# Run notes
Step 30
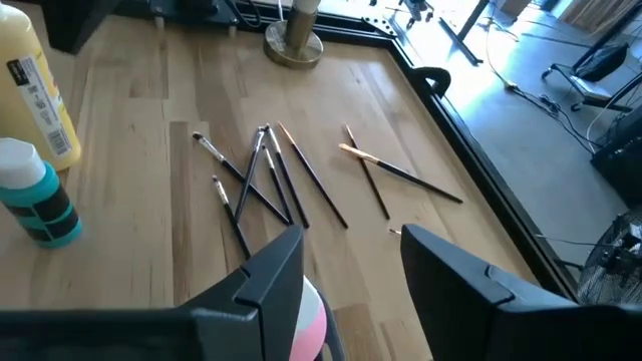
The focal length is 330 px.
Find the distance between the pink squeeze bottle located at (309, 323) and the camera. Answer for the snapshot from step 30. 5.0 inches
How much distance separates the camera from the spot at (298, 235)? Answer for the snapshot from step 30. 3.7 inches
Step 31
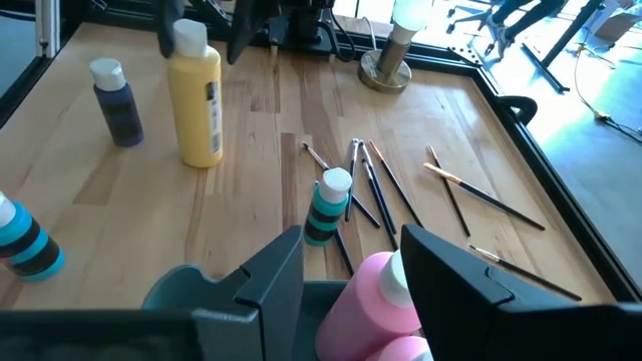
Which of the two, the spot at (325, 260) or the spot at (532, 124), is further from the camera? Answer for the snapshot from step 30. the spot at (532, 124)
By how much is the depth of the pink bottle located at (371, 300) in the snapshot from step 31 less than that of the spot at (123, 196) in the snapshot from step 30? 5.0 inches
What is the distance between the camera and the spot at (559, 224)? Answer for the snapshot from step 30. 72.3 inches
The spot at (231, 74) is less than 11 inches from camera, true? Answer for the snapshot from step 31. no
